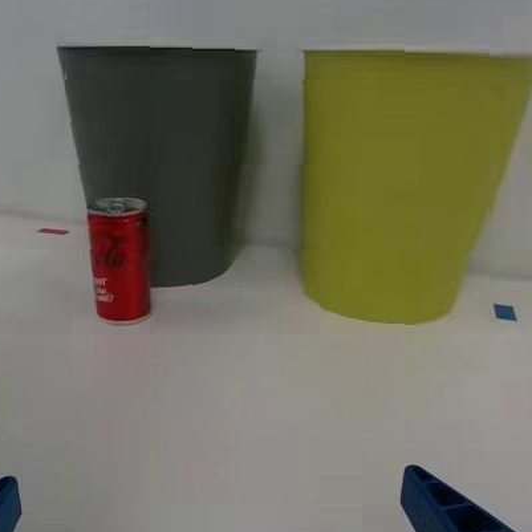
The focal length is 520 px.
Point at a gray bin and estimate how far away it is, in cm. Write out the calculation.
Position in the image: (181, 135)
Edges: (153, 284), (157, 48)
Apparent size = √((157 - 153)² + (284 - 48)²) = 236 px
Physical size ≈ 22.3 cm
Distance from the camera = focal length · physical size / apparent size = 520 · 22.3 / 236 = 49.1 cm
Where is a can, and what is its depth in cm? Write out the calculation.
Position in the image: (120, 238)
Edges: (117, 198), (121, 322)
Apparent size = √((121 - 117)² + (322 - 198)²) = 124 px
Physical size ≈ 11.2 cm
Distance from the camera = focal length · physical size / apparent size = 520 · 11.2 / 124 = 47.0 cm
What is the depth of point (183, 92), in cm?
45.2
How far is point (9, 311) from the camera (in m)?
0.497
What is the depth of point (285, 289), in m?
0.557
